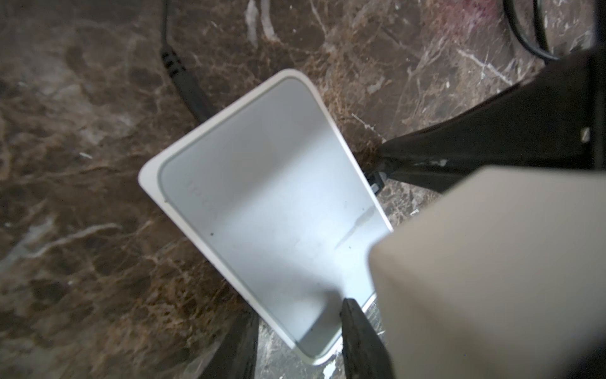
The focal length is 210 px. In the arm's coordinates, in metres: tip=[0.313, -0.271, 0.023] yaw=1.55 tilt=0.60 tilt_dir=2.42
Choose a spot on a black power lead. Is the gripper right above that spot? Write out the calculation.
Black power lead: pixel (196, 100)
Spot straight below the gripper: (297, 312)
Gap right in the image ≈ -0.040 m
Gap up in the image ≈ 0.085 m
Image right, in the arm's axes = (cos(yaw), sin(yaw)) = (cos(1.55), sin(1.55)) = (0.021, 1.000)
Image up, in the arm's axes = (-sin(yaw), cos(yaw)) = (-1.000, 0.021)
Move = gap right · image right + gap up · image up = -0.040 · (0.021, 1.000) + 0.085 · (-1.000, 0.021) = (-0.086, -0.038) m
Goal = tip + move = (0.313, -0.271) + (-0.086, -0.038) = (0.227, -0.309) m
Length of the move = √((-0.086)² + (-0.038)²) = 0.094 m
Lined up (within 0.02 m)? 0.094 ≥ 0.02, so no
